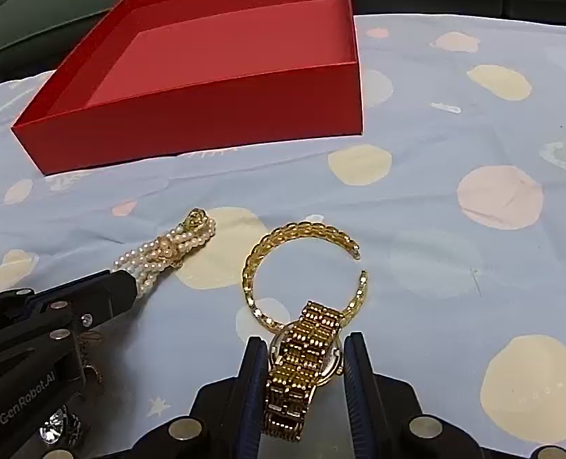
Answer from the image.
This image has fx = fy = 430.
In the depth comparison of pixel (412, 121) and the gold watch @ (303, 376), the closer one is the gold watch @ (303, 376).
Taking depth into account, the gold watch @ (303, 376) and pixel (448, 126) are 18.9 cm apart.
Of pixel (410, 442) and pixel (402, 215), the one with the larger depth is pixel (402, 215).
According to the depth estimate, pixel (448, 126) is 24.1 cm from the camera.
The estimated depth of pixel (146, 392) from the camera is 17.2 cm.
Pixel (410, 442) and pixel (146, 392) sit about 13.6 cm from each other.
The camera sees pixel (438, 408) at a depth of 14.5 cm.
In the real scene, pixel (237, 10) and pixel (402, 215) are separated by 32.5 cm, point to point.
